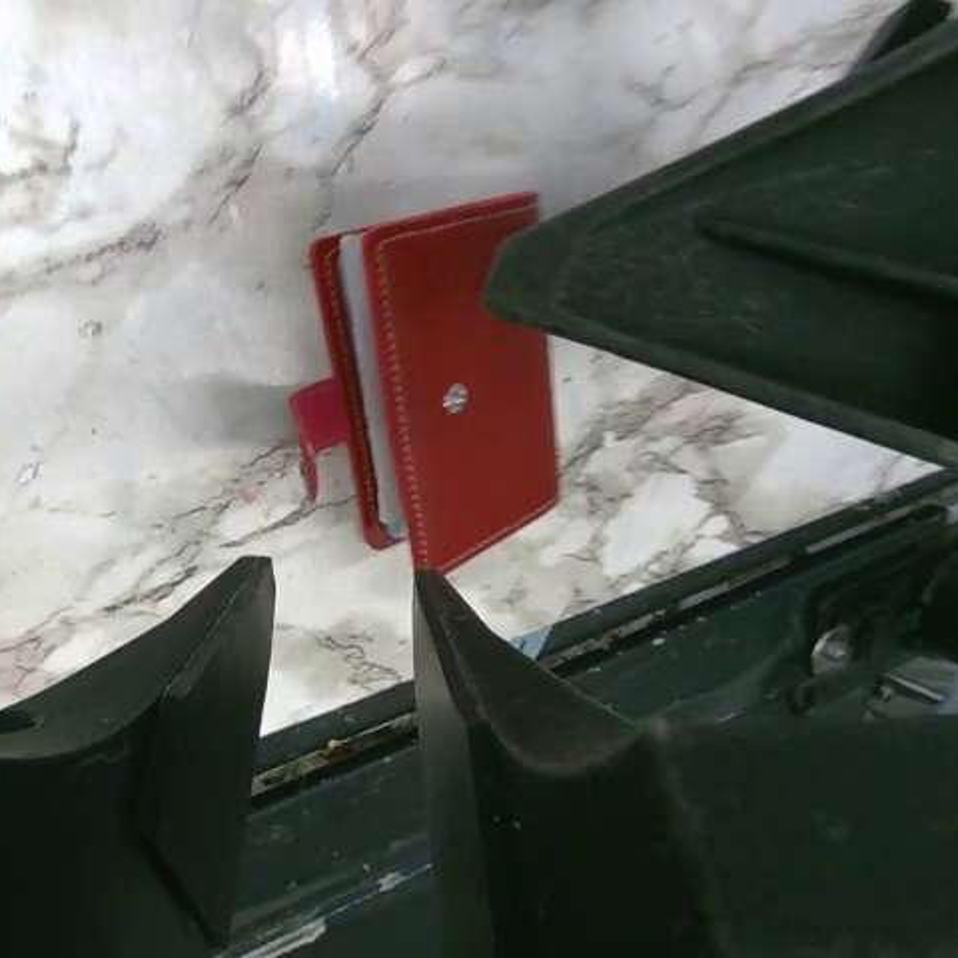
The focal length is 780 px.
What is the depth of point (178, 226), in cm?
21.3
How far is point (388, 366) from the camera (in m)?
0.218
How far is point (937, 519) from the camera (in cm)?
41.4
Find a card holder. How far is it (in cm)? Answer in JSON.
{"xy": [436, 398], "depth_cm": 22.6}
